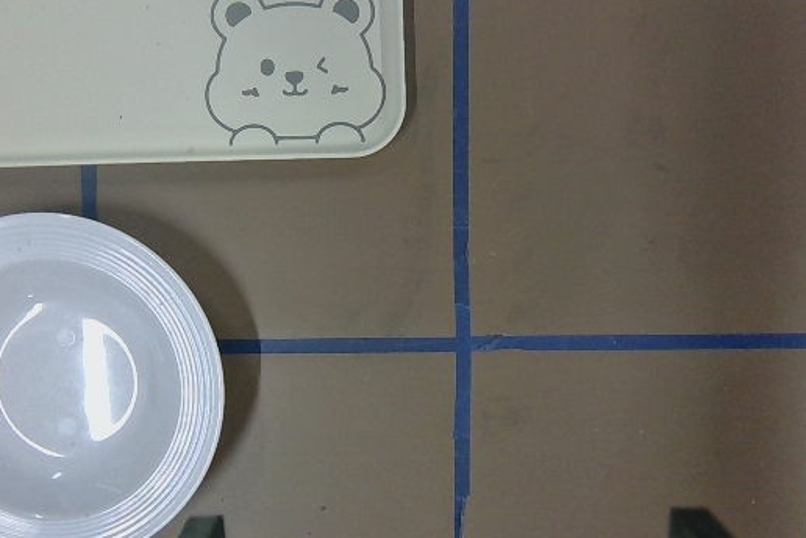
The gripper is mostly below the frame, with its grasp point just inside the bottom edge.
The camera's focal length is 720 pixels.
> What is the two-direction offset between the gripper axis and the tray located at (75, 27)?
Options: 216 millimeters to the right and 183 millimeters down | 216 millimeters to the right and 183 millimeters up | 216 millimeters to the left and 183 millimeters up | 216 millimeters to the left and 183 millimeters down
216 millimeters to the left and 183 millimeters up
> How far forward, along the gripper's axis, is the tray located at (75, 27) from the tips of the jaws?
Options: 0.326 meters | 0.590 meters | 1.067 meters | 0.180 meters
0.326 meters
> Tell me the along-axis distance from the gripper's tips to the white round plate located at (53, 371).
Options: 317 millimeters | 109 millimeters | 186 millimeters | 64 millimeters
317 millimeters
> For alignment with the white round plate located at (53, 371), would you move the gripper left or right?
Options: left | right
left
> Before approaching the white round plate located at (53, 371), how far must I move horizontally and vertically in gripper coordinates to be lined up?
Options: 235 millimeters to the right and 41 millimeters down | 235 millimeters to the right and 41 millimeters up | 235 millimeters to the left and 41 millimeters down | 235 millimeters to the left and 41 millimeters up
235 millimeters to the left and 41 millimeters down
